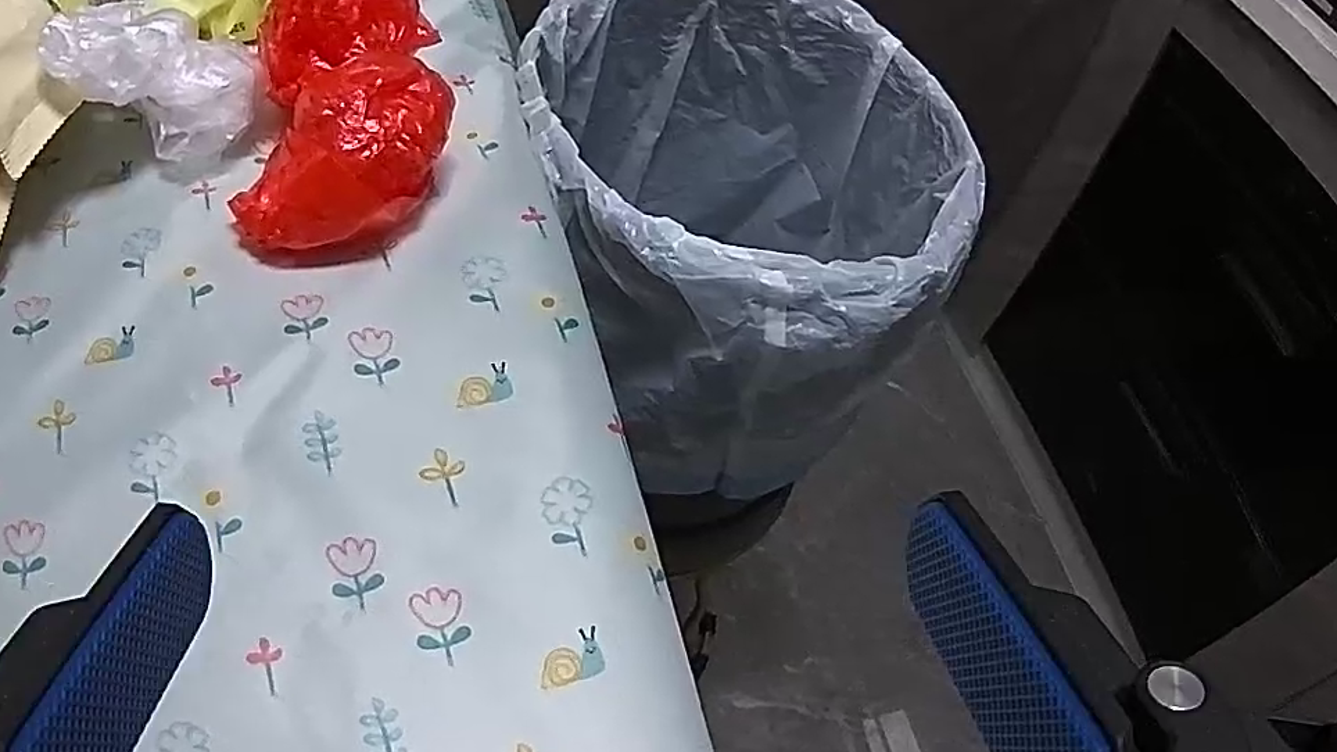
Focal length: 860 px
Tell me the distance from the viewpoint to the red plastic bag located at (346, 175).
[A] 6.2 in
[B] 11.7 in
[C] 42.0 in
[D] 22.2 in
B
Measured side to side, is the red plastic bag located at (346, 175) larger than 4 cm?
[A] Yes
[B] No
A
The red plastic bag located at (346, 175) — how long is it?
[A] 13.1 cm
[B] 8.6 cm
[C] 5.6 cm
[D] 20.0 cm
B
